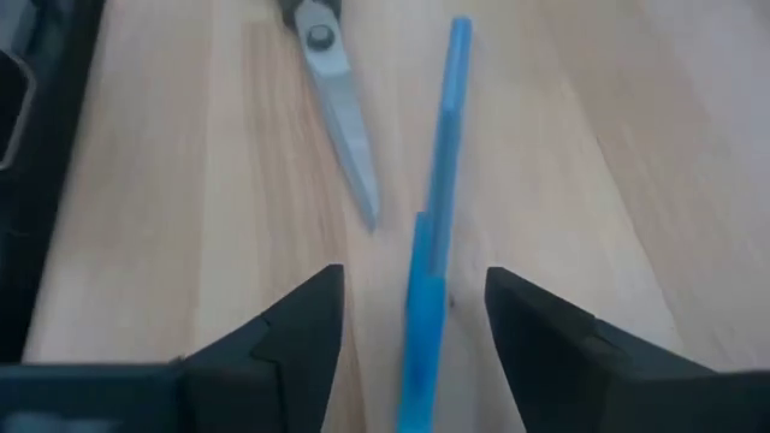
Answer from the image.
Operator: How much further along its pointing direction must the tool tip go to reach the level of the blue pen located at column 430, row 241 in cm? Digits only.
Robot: 1.8
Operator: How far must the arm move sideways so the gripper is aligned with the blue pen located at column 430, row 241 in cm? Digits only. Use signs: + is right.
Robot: +0.3
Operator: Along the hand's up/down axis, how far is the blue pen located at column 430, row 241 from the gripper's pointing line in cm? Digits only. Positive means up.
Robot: +0.5
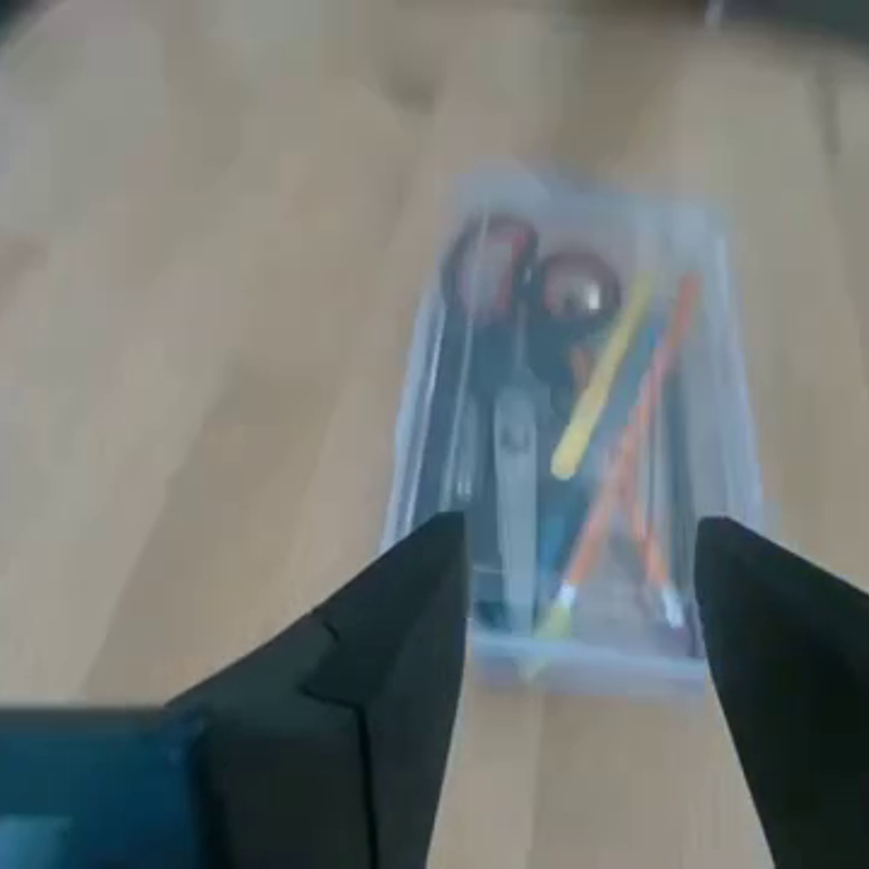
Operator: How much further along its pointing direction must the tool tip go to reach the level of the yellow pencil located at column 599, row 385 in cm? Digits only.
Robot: 24.3
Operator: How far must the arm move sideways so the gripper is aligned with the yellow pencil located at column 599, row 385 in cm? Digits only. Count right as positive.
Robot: +2.7
